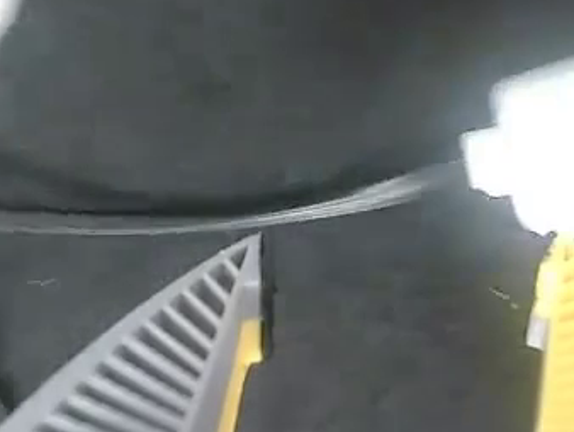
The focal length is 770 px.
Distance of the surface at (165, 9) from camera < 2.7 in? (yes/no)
No.
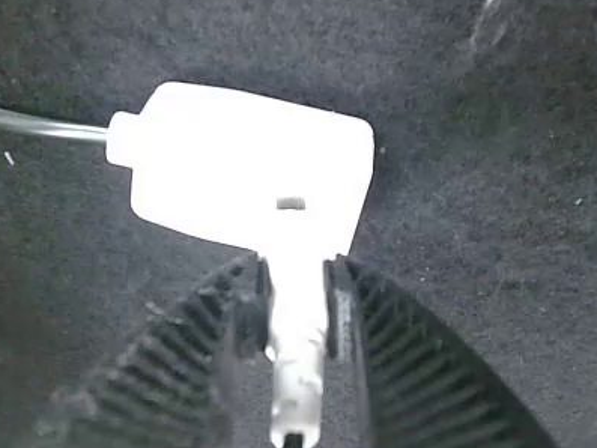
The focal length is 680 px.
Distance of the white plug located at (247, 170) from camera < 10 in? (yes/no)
Yes.
